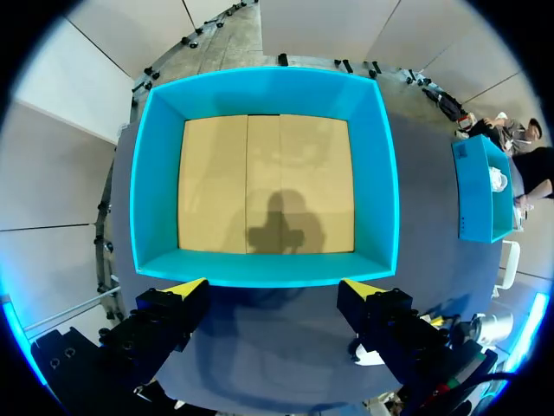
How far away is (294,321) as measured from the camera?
0.344 meters

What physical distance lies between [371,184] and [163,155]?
1.195 ft

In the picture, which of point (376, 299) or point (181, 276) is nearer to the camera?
point (376, 299)

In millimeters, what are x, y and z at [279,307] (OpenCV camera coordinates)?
(9, 196, 344)

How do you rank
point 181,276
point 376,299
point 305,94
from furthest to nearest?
point 305,94 > point 181,276 > point 376,299

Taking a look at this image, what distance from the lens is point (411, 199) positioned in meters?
0.346

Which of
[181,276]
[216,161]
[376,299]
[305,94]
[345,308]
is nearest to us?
[376,299]

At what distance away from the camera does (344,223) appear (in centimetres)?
34.0

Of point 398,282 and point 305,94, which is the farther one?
point 398,282

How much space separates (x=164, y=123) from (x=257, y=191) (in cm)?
22.3

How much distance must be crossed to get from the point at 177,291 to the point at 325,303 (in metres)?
0.343

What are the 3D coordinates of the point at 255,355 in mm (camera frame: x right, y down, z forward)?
(-47, 347, 343)

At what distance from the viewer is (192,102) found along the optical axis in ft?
0.888

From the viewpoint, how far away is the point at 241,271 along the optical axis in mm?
239

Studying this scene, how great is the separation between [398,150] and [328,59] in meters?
1.421

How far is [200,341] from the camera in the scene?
1.122 feet

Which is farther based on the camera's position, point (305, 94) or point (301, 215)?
point (301, 215)

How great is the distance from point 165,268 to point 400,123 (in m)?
0.581

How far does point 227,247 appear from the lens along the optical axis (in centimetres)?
33.8

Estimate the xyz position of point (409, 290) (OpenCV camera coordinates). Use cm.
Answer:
(34.8, 20.2, 34.6)

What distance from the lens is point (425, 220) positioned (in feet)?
1.136

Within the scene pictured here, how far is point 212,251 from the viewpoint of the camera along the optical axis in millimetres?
338

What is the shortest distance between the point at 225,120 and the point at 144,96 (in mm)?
1517
